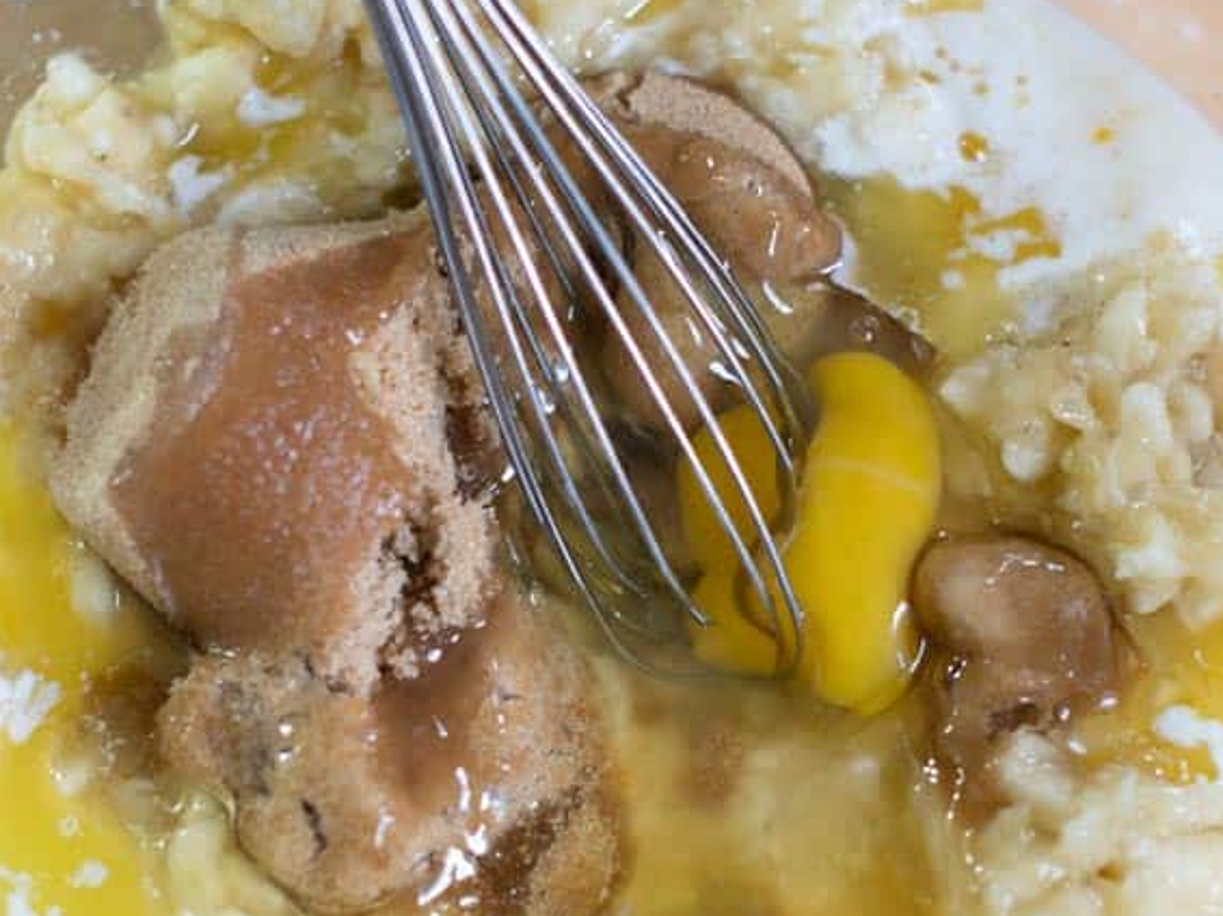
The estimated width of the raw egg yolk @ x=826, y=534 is 3 cm.
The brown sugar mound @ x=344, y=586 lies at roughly 34 cm from the camera.
